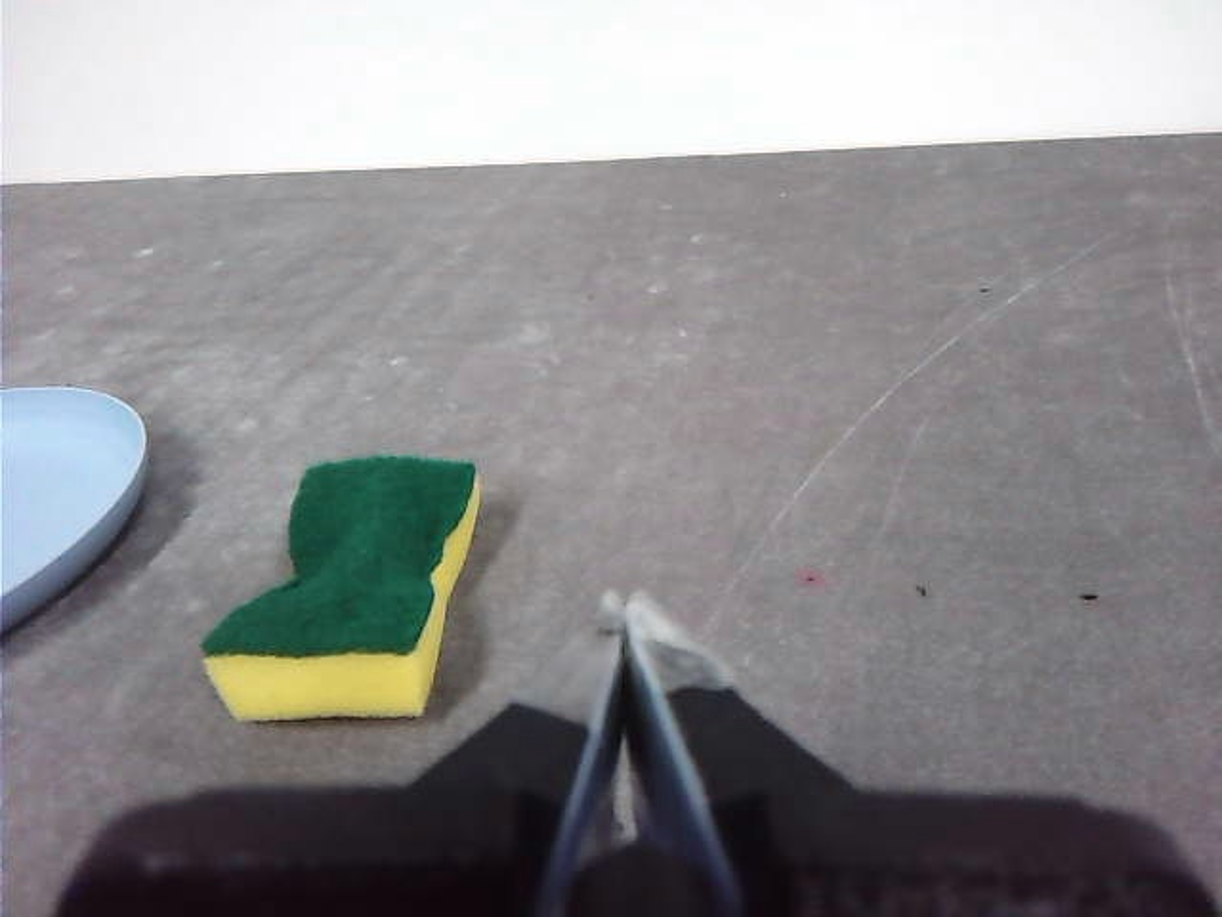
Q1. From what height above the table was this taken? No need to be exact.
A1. 9 in

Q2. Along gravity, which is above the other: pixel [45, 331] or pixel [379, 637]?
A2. pixel [379, 637]

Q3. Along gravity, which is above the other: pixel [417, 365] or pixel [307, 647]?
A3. pixel [307, 647]

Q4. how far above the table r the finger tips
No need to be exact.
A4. 5 in

